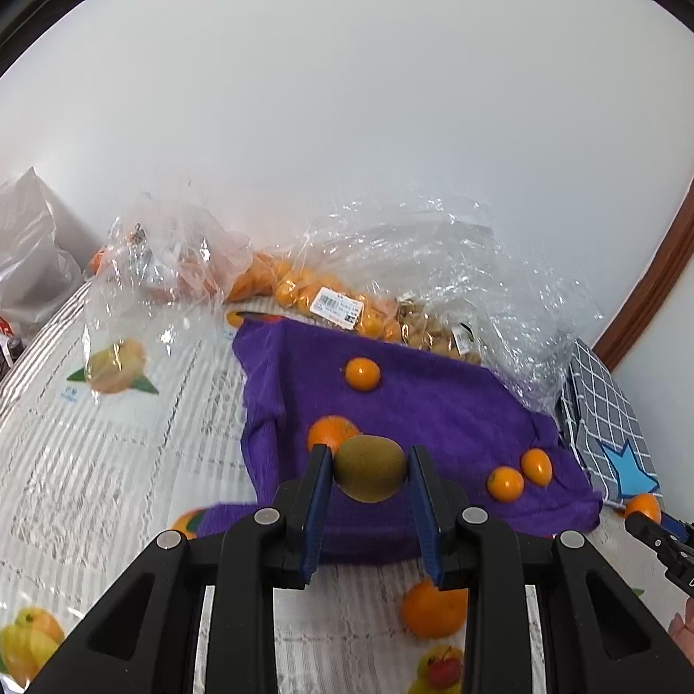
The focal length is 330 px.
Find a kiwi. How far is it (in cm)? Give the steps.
Location: (369, 467)
Edge pixels: (370, 435), (370, 503)
Span in the image = 503 − 435 = 68 px
True span ≈ 2.5 cm
Depth = focal length × true span / span in the image = 330 × 2.5 / 68 = 12.1 cm
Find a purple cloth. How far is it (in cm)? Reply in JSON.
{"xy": [427, 405], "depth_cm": 34.6}
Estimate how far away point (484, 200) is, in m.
0.42
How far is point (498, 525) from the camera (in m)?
0.07
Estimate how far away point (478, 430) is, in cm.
33.8
